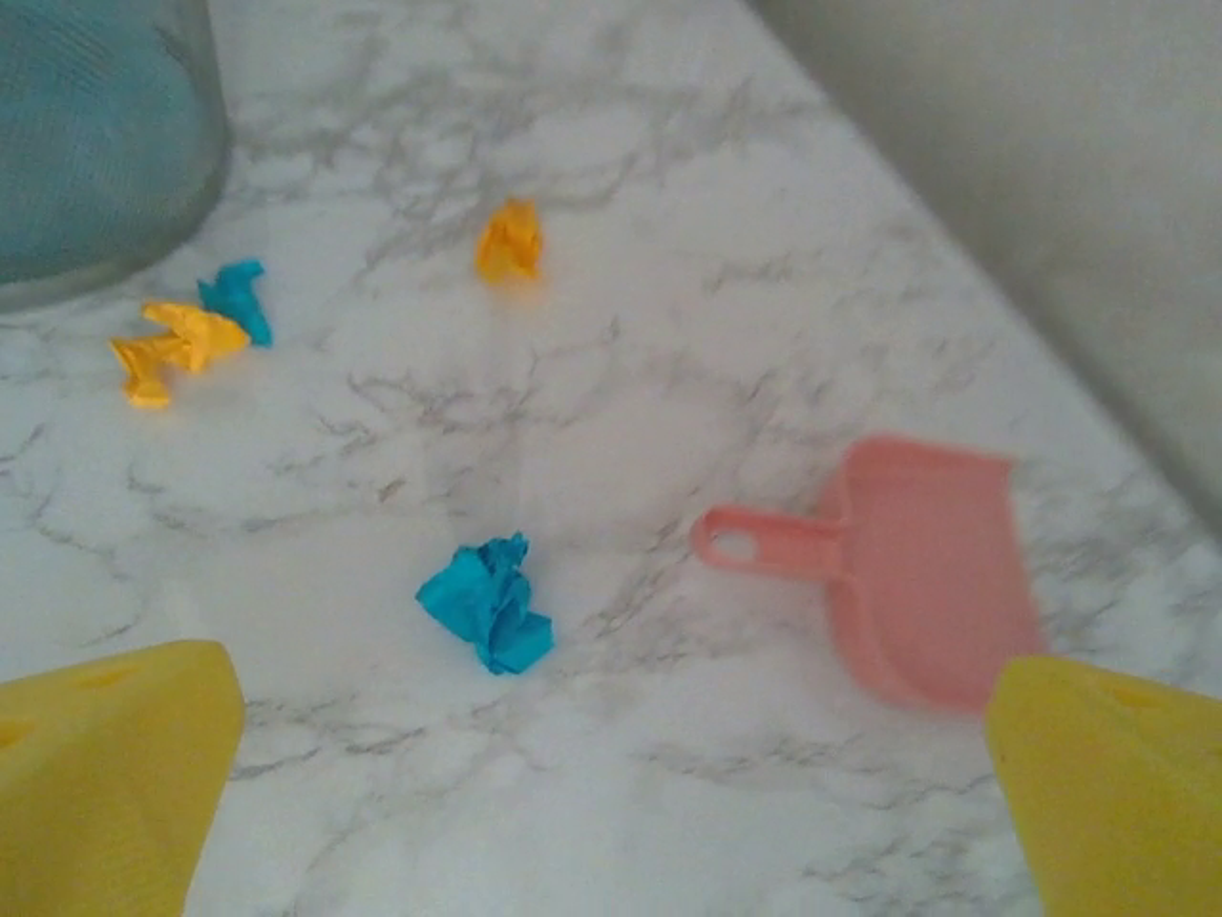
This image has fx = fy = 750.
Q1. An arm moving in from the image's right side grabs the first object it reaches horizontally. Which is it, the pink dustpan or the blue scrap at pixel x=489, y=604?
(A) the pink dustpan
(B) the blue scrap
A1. A

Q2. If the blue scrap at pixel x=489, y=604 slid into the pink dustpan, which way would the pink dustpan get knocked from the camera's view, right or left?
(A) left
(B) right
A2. B

